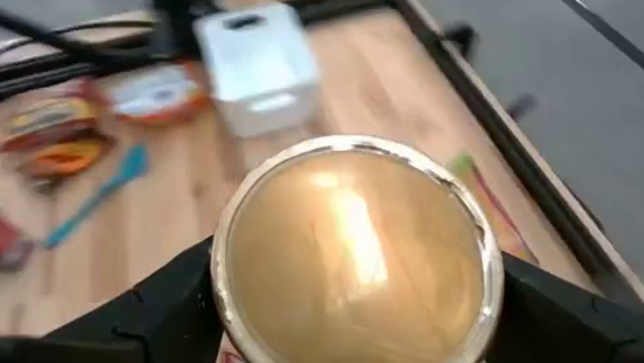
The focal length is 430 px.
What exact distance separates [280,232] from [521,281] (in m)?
0.047

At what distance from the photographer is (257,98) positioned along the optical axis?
1.779 feet

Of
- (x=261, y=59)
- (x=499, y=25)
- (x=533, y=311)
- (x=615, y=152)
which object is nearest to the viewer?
(x=533, y=311)

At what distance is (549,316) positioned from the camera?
0.071 meters

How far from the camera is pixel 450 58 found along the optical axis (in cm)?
66.2

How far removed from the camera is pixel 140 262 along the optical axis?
49.7 centimetres

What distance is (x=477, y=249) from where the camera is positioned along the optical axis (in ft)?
0.284

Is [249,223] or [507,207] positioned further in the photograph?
[507,207]

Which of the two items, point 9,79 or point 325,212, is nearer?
point 325,212

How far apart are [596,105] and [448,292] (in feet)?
6.582

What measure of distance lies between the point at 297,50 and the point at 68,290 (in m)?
0.418

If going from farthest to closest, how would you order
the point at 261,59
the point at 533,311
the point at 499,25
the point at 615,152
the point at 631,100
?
1. the point at 499,25
2. the point at 631,100
3. the point at 615,152
4. the point at 261,59
5. the point at 533,311

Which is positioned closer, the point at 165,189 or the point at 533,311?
the point at 533,311

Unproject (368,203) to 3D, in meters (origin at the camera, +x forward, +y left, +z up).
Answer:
(0.091, -0.010, -0.005)

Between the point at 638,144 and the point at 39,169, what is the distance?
1.889 m

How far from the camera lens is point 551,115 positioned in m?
1.719

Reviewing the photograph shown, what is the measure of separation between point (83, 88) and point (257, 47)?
0.279 metres

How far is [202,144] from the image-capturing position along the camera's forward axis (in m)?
0.600

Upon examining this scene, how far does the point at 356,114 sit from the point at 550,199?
273mm

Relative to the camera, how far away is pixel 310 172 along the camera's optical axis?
94mm

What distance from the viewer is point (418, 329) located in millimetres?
79

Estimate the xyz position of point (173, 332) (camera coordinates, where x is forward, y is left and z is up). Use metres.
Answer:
(0.067, 0.024, -0.024)

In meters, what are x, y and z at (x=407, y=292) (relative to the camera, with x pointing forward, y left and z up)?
(0.082, -0.016, -0.021)
